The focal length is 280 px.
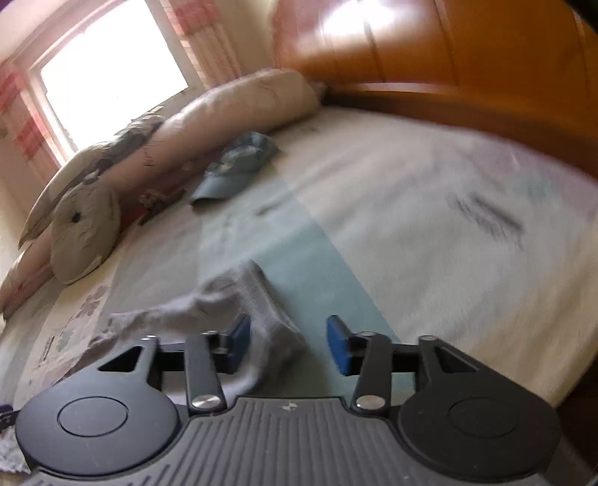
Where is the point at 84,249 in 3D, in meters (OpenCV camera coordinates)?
(-0.555, -0.019, 0.601)

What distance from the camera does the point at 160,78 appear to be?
1.888m

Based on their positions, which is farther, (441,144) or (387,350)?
(441,144)

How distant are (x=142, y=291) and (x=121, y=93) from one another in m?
2.452

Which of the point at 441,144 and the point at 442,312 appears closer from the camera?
the point at 442,312

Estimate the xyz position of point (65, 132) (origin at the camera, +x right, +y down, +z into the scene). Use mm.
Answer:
(-2149, -1190, 1805)

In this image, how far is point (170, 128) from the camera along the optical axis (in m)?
0.724

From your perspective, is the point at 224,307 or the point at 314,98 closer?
the point at 224,307

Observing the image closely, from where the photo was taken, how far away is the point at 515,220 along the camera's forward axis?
0.628 ft

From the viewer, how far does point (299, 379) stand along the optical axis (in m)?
0.183

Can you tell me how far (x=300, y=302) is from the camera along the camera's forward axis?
24.6cm

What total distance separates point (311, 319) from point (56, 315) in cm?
73.5

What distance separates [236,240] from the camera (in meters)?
0.390

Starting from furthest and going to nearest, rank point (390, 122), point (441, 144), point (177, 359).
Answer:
point (390, 122) > point (441, 144) > point (177, 359)

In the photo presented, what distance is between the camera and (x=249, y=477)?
3.6 cm

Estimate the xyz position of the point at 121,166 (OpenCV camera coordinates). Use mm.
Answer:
(-514, -274, 700)

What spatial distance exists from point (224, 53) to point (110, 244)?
6.610 feet

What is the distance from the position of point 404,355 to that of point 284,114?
2.693ft

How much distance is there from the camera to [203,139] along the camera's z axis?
753 millimetres

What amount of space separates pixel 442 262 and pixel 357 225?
0.367ft

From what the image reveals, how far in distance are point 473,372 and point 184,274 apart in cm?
38.1

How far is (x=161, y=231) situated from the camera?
1.919ft

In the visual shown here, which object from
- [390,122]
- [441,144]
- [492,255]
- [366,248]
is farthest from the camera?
[390,122]
